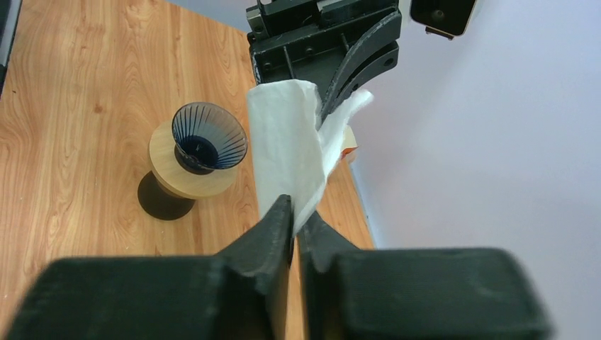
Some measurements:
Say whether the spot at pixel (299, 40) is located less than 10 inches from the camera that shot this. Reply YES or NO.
YES
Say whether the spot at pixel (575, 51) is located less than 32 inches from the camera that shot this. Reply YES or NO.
YES
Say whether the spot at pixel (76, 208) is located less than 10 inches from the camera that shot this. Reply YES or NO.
NO
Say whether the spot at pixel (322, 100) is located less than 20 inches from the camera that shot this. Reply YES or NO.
YES
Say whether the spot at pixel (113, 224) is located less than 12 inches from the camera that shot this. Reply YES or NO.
NO
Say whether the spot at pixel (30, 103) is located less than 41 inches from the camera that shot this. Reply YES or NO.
YES
